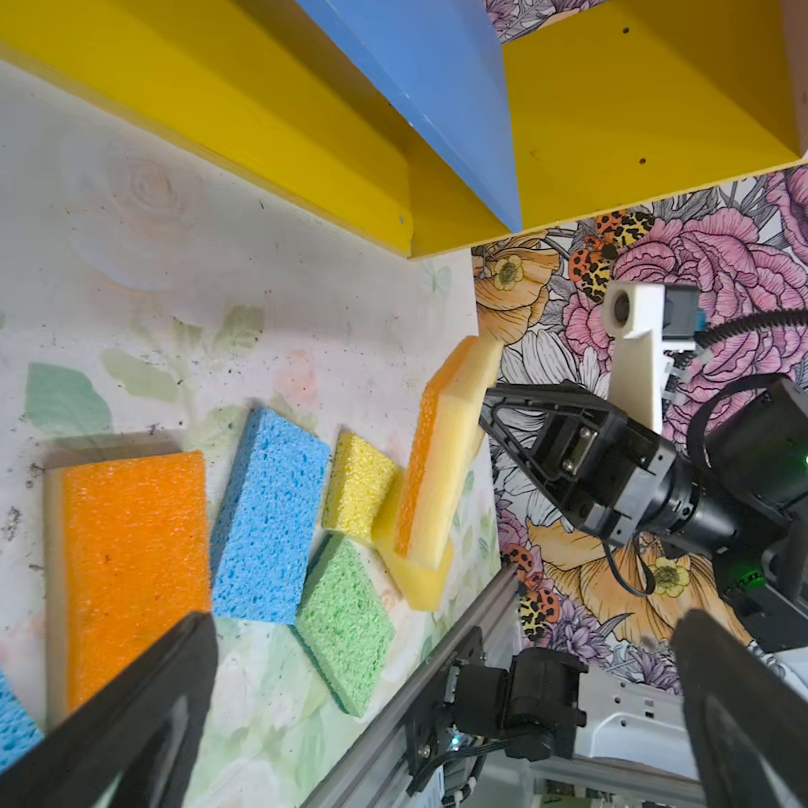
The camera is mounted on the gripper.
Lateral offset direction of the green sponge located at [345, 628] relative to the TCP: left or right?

Left.

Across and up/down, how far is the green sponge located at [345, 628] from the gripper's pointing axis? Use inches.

3.0 in to the left, 9.6 in down.

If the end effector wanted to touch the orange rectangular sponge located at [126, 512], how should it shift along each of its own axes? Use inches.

6.0 in to the left, 2.7 in down, 4.5 in forward.

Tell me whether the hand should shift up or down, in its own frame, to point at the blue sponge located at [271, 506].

Down.

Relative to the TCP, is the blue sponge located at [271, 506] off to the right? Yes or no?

No.

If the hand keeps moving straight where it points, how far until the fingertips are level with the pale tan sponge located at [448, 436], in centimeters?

15.2 cm.

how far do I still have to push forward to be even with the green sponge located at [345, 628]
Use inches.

7.3 in.

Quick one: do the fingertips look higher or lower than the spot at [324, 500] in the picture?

Lower.

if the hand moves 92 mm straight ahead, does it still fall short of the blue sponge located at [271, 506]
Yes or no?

Yes.

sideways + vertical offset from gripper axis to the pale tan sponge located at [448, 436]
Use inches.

0.1 in to the right, 2.2 in down.

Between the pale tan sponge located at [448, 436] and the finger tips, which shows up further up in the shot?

The pale tan sponge located at [448, 436].

